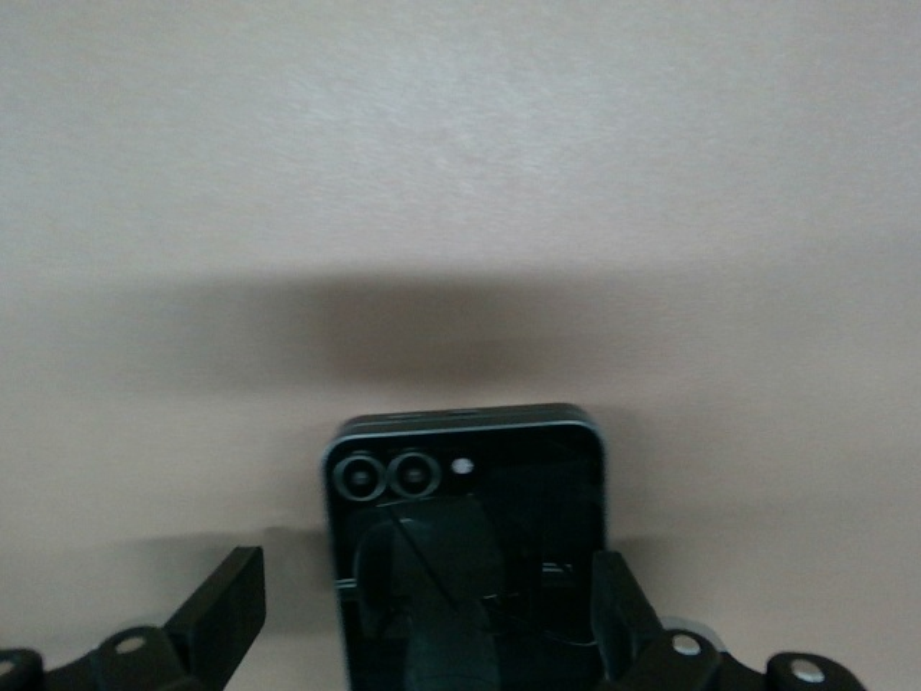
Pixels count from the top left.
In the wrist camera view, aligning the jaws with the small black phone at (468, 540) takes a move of 1.1 centimetres right and 1.7 centimetres up.
